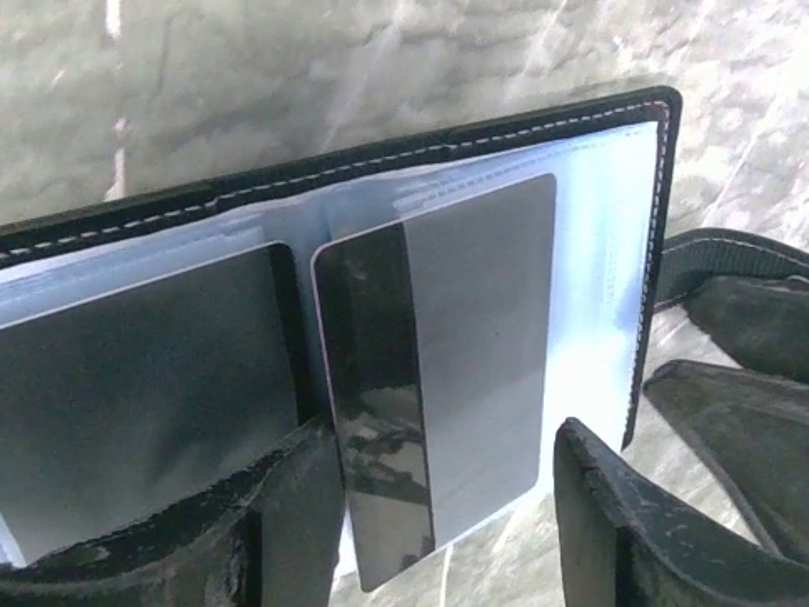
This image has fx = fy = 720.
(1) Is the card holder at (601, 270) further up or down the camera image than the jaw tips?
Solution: up
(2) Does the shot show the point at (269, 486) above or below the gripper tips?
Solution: below
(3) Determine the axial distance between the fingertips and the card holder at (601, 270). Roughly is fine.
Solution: 0.03 m
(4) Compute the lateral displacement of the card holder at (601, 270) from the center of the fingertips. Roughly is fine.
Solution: right 0.03 m
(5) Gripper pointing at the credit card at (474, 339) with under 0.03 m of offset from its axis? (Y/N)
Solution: Y
